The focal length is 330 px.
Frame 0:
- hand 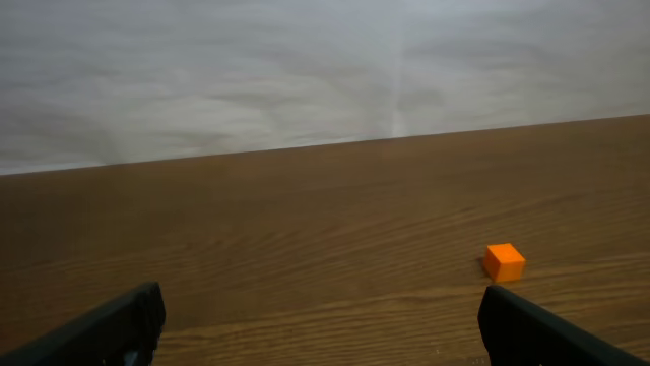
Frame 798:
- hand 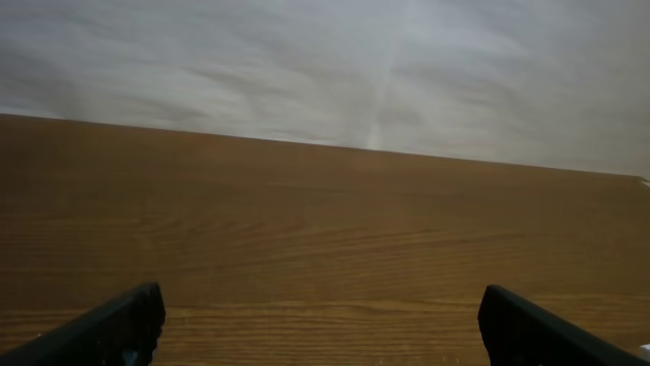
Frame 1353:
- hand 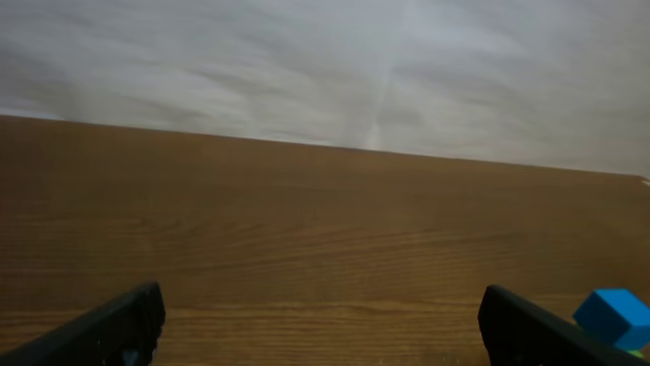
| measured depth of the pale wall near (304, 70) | 58.1 centimeters. |
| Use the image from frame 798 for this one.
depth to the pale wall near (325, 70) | 58.8 centimeters. |
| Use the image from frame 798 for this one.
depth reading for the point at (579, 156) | 79.6 centimeters. |
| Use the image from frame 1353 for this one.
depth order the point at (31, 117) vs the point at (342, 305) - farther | The point at (31, 117). |
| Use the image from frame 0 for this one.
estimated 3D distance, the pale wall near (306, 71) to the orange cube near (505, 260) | 42.9 centimeters. |
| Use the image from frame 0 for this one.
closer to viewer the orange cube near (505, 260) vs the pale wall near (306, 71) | The orange cube. |
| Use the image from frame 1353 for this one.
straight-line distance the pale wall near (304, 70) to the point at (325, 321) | 43.1 centimeters. |
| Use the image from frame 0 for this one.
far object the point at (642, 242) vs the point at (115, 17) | The point at (115, 17). |
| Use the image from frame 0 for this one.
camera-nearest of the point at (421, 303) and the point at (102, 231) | The point at (421, 303). |
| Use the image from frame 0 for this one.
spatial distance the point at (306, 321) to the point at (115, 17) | 51.9 centimeters. |
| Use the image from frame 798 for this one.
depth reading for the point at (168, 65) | 54.0 centimeters. |
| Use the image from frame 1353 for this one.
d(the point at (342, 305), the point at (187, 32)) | 47.1 centimeters. |
